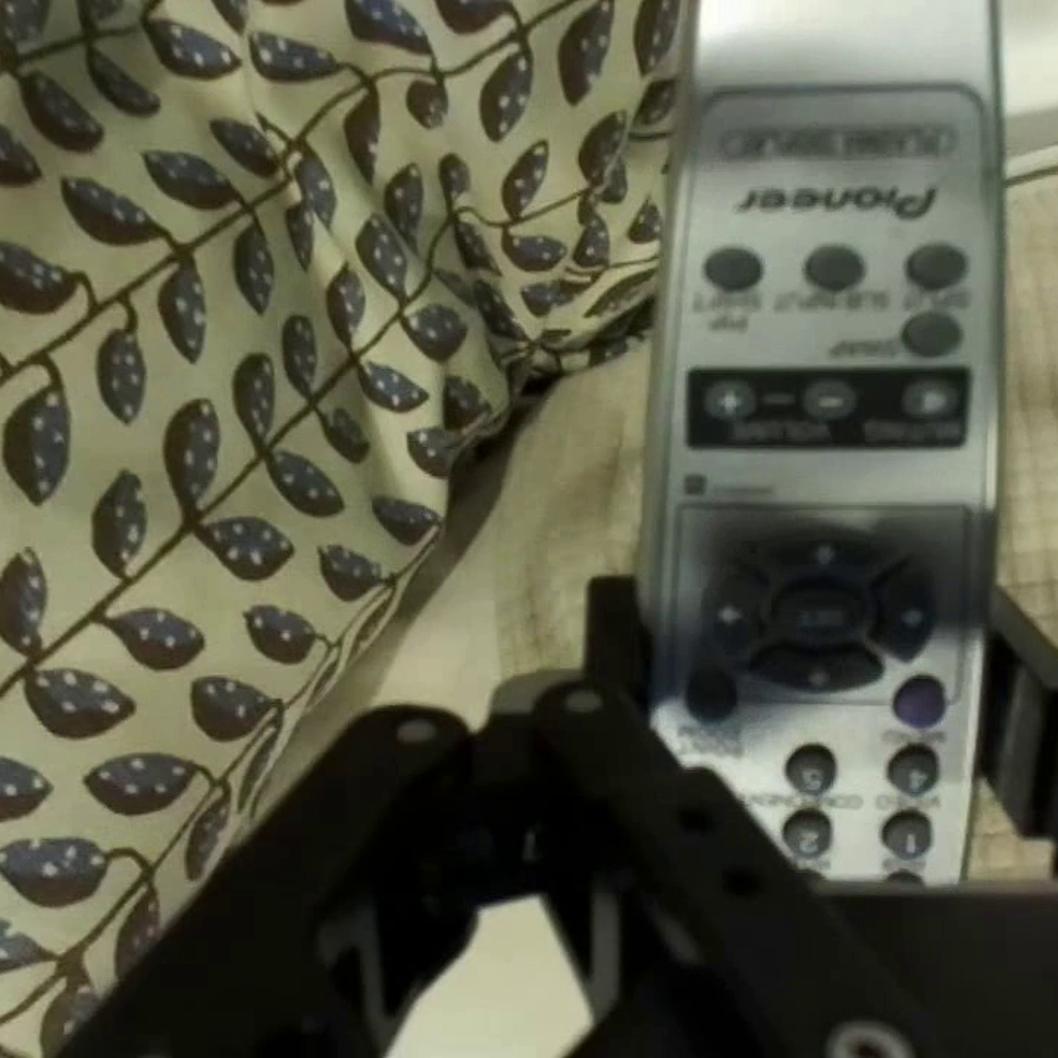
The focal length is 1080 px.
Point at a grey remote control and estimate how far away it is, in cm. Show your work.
Position in the image: (832, 472)
Edges: (648, 427), (996, 443)
Size in pixels = √((996 - 648)² + (443 - 427)²) = 348 px
True size ≈ 4.5 cm
Distance = focal length · true size / size in pixels = 1080 · 4.5 / 348 = 14.0 cm
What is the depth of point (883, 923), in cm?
9.2
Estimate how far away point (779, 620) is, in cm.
14.3
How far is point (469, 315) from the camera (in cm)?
26.8
